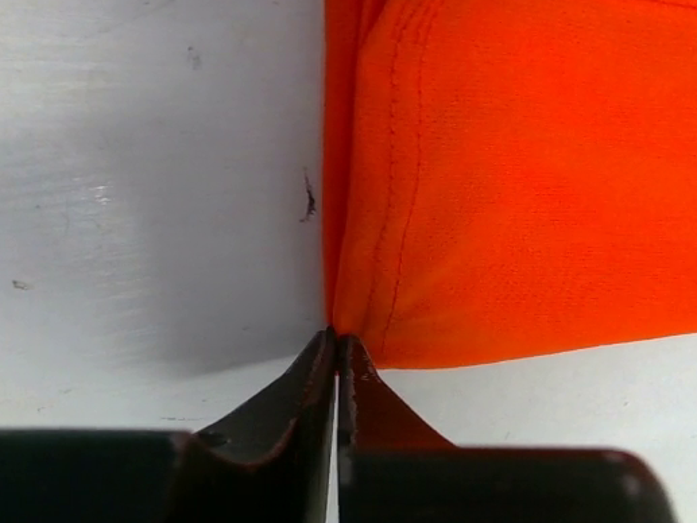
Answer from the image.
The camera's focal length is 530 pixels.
Q: How much is the distance from the point at 464,426 to the point at 329,380? Report lengths in mm.
A: 95 mm
Q: For the log: distance between the point at 684,396 and the point at 515,72? Report lengths in mm.
A: 174 mm
Q: Figure out whether the point at 684,396 or the point at 403,31 is nearer the camera.
A: the point at 403,31
Q: Looking at this photo, would you say the point at 329,380 is nearer to the camera than the point at 318,465? Write 1 for yes and 0 for no.
A: 0
Q: does the point at 464,426 sit further than 400 mm away from the lens
Write 1 for yes and 0 for no.
A: 0
